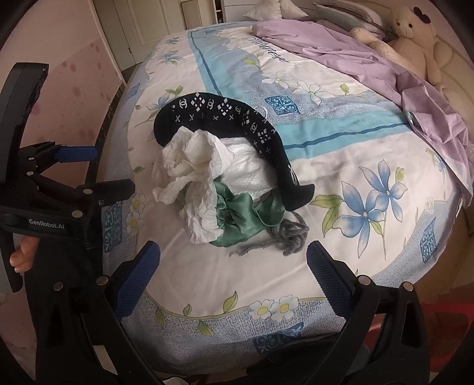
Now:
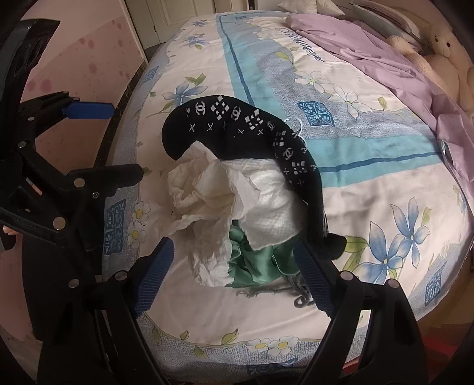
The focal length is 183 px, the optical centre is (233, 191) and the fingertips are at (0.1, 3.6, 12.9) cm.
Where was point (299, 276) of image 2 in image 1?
[283, 228]
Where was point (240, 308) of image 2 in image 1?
[235, 268]
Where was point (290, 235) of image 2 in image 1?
[265, 189]
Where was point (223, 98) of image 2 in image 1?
[200, 94]
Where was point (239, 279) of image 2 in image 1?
[228, 234]
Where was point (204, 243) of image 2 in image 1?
[194, 201]
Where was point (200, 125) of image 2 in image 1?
[184, 116]
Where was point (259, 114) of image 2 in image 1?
[227, 101]
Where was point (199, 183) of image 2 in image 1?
[187, 148]
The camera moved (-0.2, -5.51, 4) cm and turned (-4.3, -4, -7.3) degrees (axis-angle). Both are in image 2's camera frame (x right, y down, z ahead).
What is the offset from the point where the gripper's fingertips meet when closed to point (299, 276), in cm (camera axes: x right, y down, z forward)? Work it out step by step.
Same point in image 1: (283, 228)
Lens distortion: too large to triangulate
Estimated depth ~ 17.5 cm
Right of the camera ~ 7.3 cm
Down from the camera ~ 9.3 cm
Offset = (right, down, depth) - fingertips = (7.3, 9.3, 17.5) - (0.1, 3.6, 12.9) = (7.2, 5.7, 4.6) cm
Between the fingers? no
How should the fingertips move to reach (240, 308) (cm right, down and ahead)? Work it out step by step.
Same point in image 1: (235, 268)
Lens distortion: too large to triangulate
Estimated depth ~ 18.2 cm
Right of the camera ~ 0.9 cm
Down from the camera ~ 13.6 cm
Offset = (right, down, depth) - fingertips = (0.9, 13.6, 18.2) - (0.1, 3.6, 12.9) = (0.8, 10.0, 5.3) cm
Between the fingers? no
